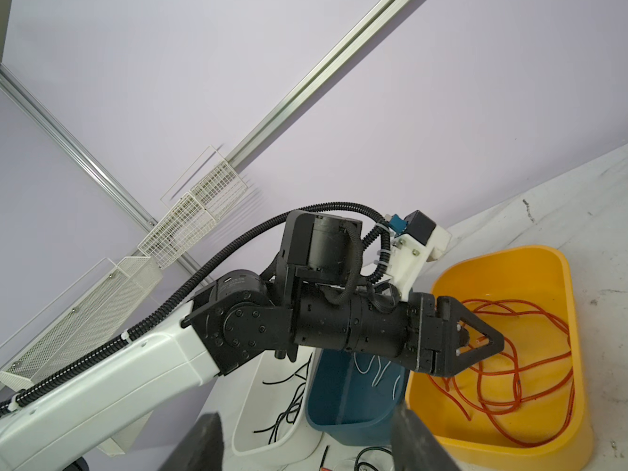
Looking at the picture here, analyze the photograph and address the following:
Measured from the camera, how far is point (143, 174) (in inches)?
34.17

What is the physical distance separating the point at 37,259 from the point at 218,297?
74.0cm

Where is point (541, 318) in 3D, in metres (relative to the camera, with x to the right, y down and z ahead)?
(0.276, 0.095, 0.395)

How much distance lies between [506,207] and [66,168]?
1.066 metres

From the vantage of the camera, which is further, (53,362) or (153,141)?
(153,141)

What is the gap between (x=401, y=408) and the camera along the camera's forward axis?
0.094 metres

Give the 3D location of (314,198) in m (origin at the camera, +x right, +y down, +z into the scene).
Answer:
(-0.001, -0.082, 0.763)

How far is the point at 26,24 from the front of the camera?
719 millimetres

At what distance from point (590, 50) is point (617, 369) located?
0.437m

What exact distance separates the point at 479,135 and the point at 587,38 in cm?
17.8

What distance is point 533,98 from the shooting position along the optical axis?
1.784 ft

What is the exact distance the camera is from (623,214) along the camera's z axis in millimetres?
432

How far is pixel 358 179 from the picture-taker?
70.5 centimetres

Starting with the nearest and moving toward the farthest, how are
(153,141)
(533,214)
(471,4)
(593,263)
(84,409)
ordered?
(84,409) < (593,263) < (471,4) < (533,214) < (153,141)

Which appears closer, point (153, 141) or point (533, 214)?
point (533, 214)

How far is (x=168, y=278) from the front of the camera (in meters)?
0.947

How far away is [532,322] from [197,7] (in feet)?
2.405

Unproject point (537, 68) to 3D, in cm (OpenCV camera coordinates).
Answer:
(35.2, -24.7, 52.1)

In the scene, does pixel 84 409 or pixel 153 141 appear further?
pixel 153 141

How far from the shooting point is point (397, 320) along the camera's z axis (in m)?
0.291

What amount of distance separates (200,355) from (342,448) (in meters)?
0.310

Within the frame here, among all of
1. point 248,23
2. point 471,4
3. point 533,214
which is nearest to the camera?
point 471,4

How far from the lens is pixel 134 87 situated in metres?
0.732
